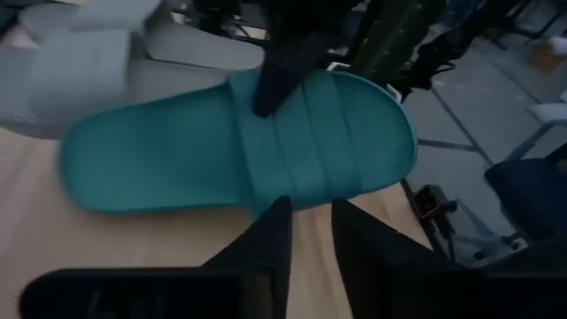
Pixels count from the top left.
I want to know how far the held slide seen at column 239, row 145 is from the camera. Reply in plain English.

Looking through the camera, the held slide seen at column 239, row 145 is about 203 millimetres away.

I want to know how far the point at column 136, row 251 is from the camera. Reply in plain English.

Looking through the camera, the point at column 136, row 251 is about 342 millimetres away.

I want to know how far the point at column 490, row 142 is from the camera. Reply in plain English.

Looking through the camera, the point at column 490, row 142 is about 2545 millimetres away.

I want to know how far the point at column 53, row 111 is from the camera. Reply in plain English.

Looking through the camera, the point at column 53, row 111 is about 221 millimetres away.

I want to know how far the point at column 461, row 85 is from the camera. Reply in plain English.

Looking through the camera, the point at column 461, row 85 is about 3251 millimetres away.

I want to know how far the point at column 360, row 286 is from the camera. Reply in plain English.

Looking through the camera, the point at column 360, row 286 is about 76 millimetres away.

camera to the point at column 434, row 18 distance pls
Reply in plain English.

The camera is separated from the point at column 434, row 18 by 360 millimetres.

Tell me the distance from the viewpoint to the point at column 462, row 87. Reply in plain English.

Along the camera's viewing axis, the point at column 462, row 87 is 3219 millimetres out.

